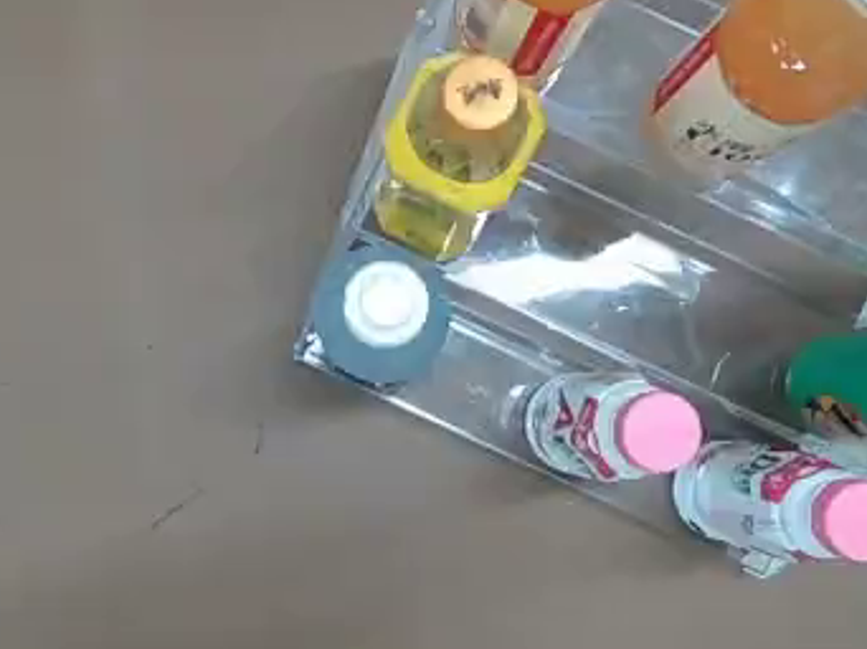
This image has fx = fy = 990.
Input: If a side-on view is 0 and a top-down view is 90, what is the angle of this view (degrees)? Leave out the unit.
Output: 83
